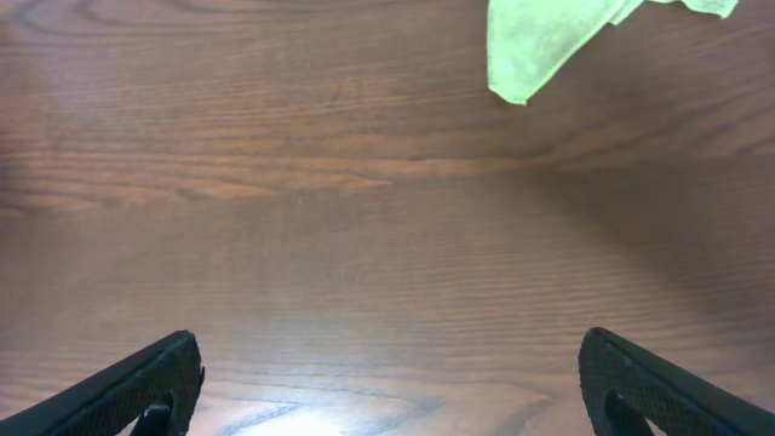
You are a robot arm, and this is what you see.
Query: In its own camera frame, must the tool tip rise or drop to point straight at the green cloth at (539, 29)? Answer in JSON.
Result: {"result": "up"}
Query: Where is the green cloth at (539, 29) left-right relative to the gripper fingers, and how far? (Unit: inches) Round it. Answer in JSON. Count right as positive.
Result: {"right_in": 5}
Query: If we only count the gripper's forward direction, how far is the green cloth at (539, 29) from the fingertips? (Unit: inches) Round it. Answer in JSON.
Result: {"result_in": 13}
